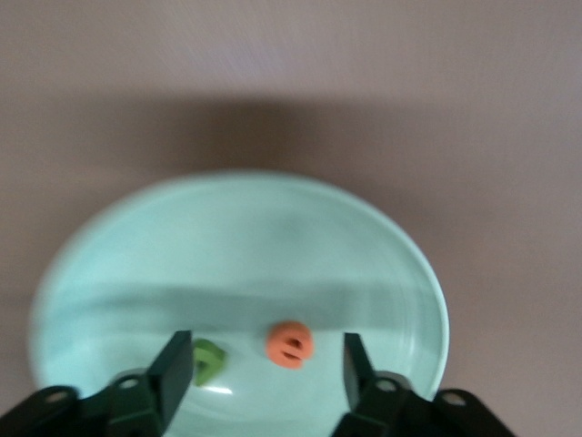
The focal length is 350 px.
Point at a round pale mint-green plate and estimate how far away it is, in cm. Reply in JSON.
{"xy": [223, 255], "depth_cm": 17.6}
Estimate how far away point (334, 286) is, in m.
0.19
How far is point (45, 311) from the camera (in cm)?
17.0
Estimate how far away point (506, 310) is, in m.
0.21
